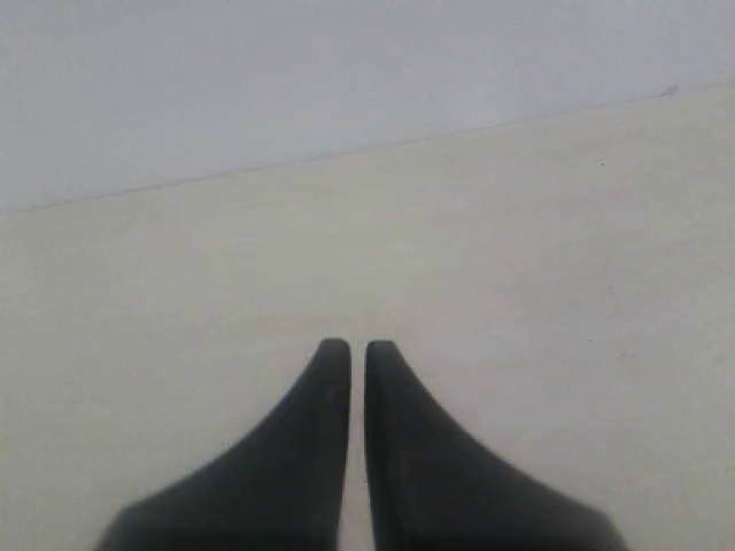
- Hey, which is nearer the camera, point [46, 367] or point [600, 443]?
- point [600, 443]
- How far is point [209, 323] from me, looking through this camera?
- ~0.444 metres
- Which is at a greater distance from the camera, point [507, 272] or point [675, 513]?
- point [507, 272]
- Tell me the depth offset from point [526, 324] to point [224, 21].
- ~0.185 metres
